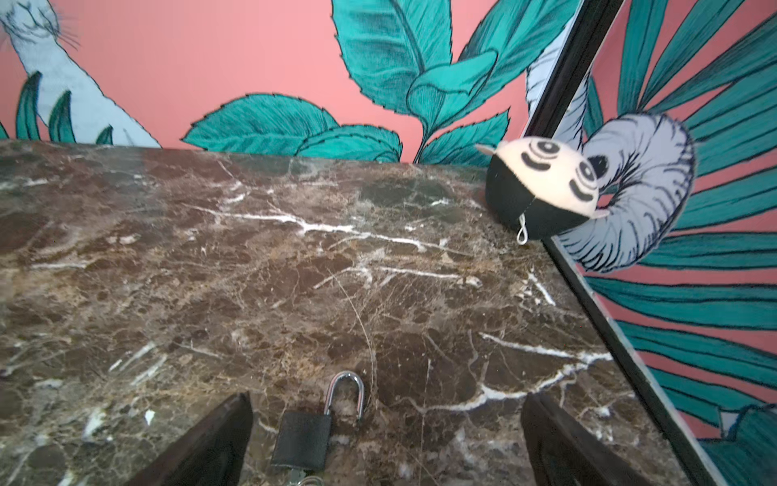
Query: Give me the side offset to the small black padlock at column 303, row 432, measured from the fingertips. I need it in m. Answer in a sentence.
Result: Measured left/right from the fingertips, the small black padlock at column 303, row 432 sits 0.050 meters left.
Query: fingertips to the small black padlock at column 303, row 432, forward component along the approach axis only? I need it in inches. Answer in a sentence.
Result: Along the tool axis, the small black padlock at column 303, row 432 sits beyond the tool tip by 1.7 inches.
